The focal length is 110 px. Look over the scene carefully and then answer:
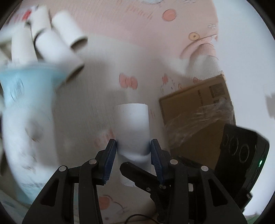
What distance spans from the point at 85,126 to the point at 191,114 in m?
0.223

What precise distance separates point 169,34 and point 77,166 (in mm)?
501

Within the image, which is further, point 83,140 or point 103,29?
point 103,29

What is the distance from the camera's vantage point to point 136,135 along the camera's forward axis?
10.6 cm

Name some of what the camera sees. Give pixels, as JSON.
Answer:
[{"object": "pink printed mat", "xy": [120, 20]}]

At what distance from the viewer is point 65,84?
0.118 m

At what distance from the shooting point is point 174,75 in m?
0.388

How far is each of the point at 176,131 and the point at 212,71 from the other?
0.385 meters

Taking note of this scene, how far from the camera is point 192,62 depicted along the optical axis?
0.444m

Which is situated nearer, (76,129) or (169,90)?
(76,129)

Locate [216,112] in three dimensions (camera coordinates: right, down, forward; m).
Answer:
(0.175, -0.005, 0.180)

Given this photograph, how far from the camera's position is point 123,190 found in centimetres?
14.5

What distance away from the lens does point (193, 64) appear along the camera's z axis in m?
0.441

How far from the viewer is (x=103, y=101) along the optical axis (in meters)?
0.158

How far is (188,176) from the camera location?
6.2cm

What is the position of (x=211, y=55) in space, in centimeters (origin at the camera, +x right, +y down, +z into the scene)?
(37.2, -28.8, 35.6)

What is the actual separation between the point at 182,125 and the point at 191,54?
432 millimetres

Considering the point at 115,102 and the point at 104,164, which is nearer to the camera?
the point at 104,164
